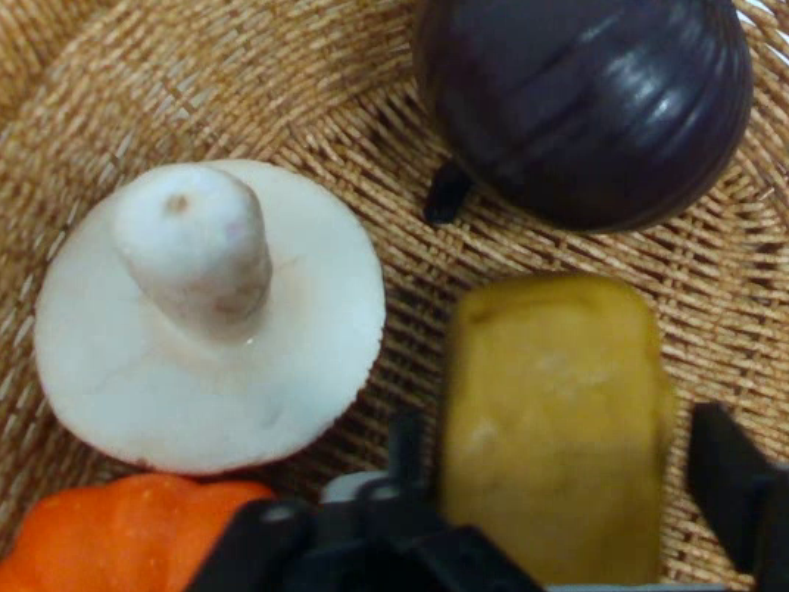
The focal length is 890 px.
**For a two-finger grasp, how wide is the white mushroom (mm)?**
78 mm

**Measure the straight-line distance from the white mushroom at (x=208, y=320) to the potato at (x=552, y=414). Use mm.**
73 mm

